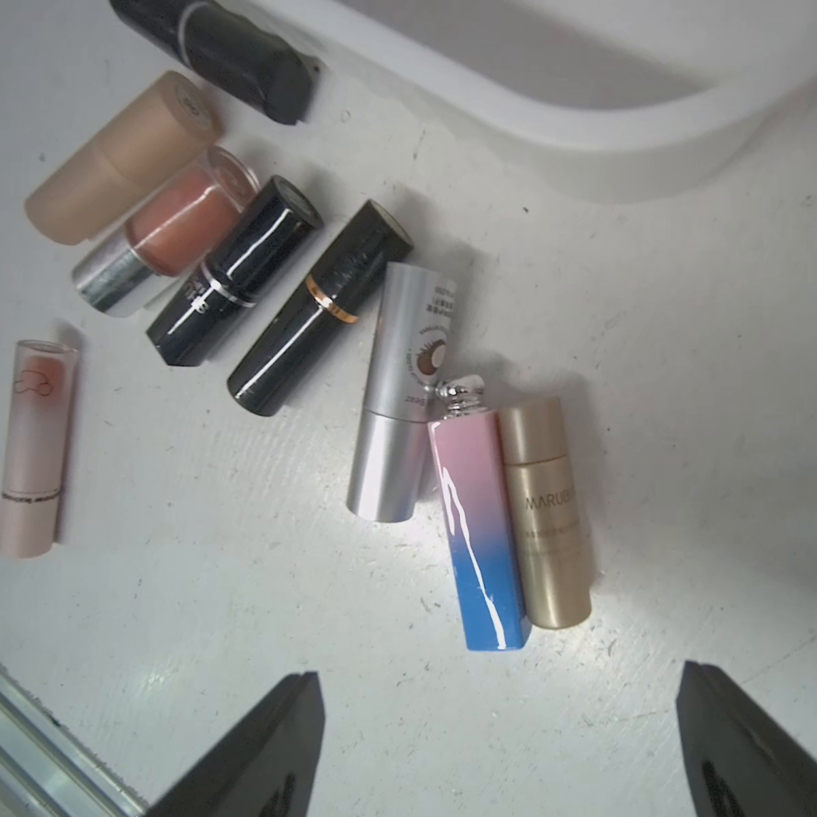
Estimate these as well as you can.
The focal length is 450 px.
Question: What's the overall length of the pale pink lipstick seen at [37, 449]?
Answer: Roughly 0.092 metres at its longest.

